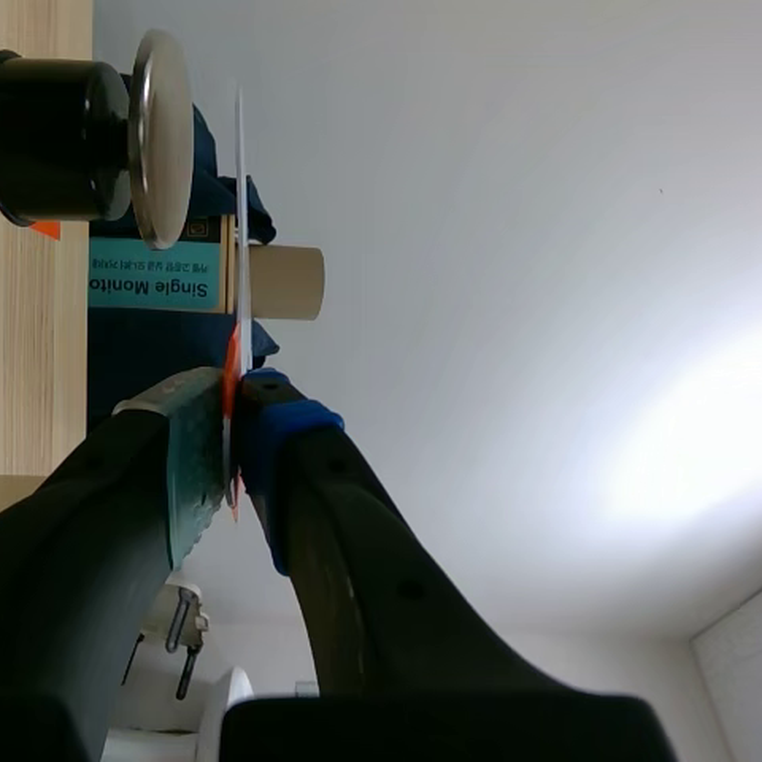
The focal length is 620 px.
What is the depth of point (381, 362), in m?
1.300
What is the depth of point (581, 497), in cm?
159.6
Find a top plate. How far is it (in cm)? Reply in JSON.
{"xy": [161, 119], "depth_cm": 13.9}
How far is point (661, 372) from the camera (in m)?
1.251
